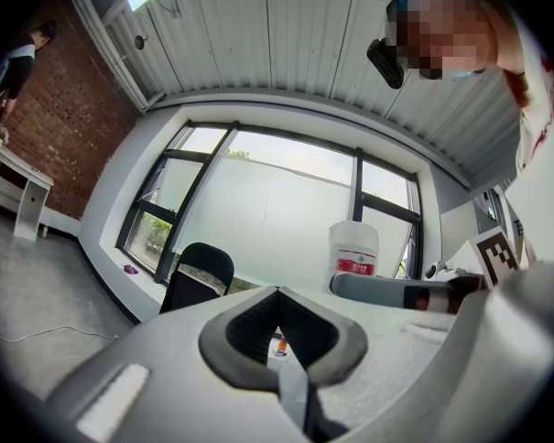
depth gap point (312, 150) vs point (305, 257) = 0.31 metres
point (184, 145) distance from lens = 1.68 metres
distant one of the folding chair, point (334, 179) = Point (334, 179)
